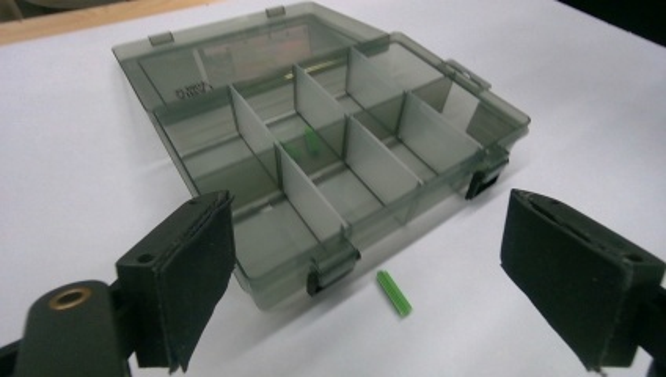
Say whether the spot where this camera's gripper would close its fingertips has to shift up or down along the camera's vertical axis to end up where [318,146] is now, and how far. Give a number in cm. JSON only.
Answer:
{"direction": "up", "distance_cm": 3.3}

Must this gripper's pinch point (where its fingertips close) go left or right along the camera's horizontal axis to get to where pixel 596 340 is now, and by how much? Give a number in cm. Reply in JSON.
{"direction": "right", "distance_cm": 4.2}

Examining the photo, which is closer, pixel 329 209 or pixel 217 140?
pixel 329 209

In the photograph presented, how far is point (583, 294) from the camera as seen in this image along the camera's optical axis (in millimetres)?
68

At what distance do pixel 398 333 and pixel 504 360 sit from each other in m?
0.052

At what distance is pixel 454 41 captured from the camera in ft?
1.156

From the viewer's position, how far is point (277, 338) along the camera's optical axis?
0.533ft

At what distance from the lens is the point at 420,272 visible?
0.188m

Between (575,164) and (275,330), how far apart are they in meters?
0.240

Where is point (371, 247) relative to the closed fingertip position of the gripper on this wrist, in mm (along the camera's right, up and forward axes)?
(12, -26, 83)

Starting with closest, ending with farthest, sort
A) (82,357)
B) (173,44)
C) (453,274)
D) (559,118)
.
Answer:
1. (82,357)
2. (453,274)
3. (559,118)
4. (173,44)

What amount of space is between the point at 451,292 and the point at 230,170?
0.134 meters

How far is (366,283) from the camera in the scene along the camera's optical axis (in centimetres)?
18.2

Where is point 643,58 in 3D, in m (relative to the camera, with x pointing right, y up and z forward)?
(0.323, 0.136, 0.354)

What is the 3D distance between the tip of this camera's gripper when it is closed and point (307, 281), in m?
0.070

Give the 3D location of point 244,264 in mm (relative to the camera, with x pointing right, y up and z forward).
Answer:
(-48, -41, 184)

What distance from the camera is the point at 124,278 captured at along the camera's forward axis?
61 millimetres

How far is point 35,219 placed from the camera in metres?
0.194

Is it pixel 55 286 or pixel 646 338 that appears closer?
pixel 646 338

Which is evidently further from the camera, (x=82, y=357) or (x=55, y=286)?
(x=55, y=286)

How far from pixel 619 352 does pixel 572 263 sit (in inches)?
0.68

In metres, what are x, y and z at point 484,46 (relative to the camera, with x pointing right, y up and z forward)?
(0.156, 0.148, 0.351)

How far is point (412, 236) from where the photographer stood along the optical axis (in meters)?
0.203

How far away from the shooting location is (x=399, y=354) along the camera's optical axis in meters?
0.161

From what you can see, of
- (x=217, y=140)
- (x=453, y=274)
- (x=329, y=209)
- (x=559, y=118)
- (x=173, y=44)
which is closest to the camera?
(x=329, y=209)

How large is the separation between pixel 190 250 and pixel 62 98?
0.272m

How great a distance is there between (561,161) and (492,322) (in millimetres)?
147
